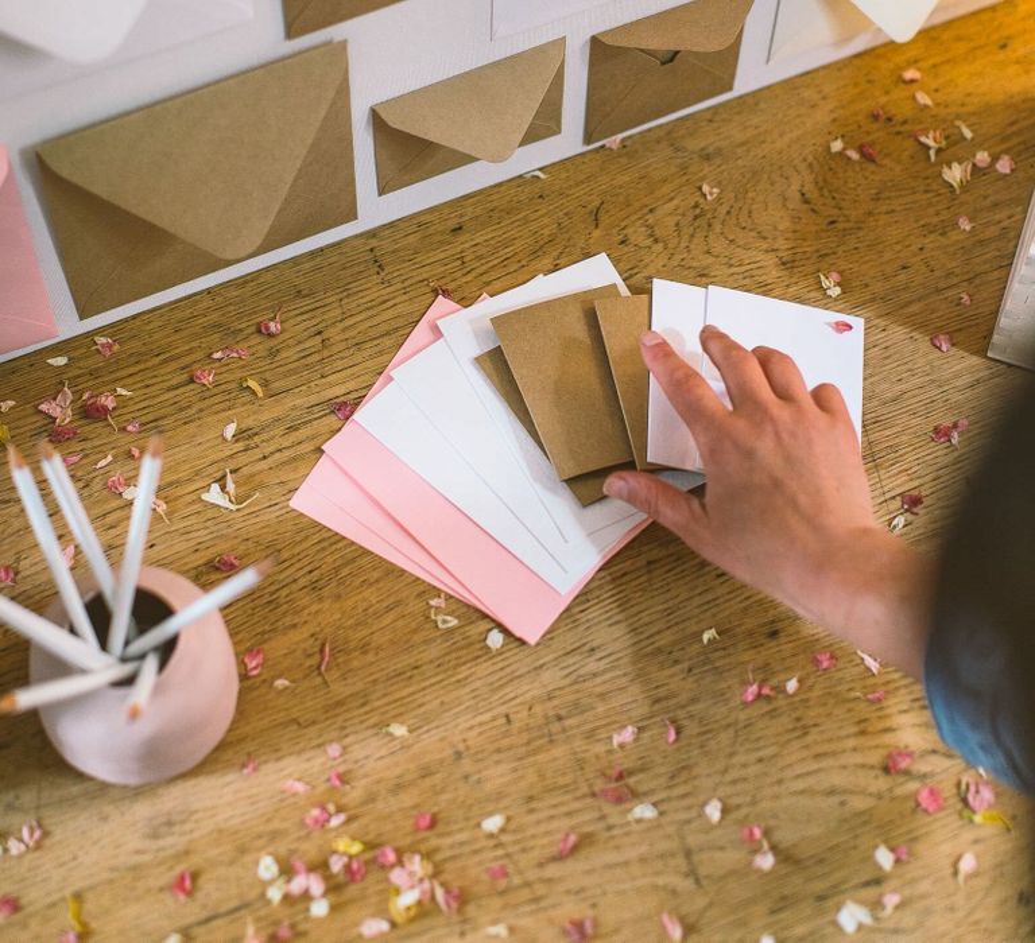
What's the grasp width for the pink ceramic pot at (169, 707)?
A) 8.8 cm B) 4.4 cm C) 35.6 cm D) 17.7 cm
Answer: A
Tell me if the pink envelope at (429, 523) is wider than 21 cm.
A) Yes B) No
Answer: B
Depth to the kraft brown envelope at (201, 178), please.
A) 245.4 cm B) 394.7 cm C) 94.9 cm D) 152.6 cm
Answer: C
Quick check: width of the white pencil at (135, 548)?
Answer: 0.7 cm.
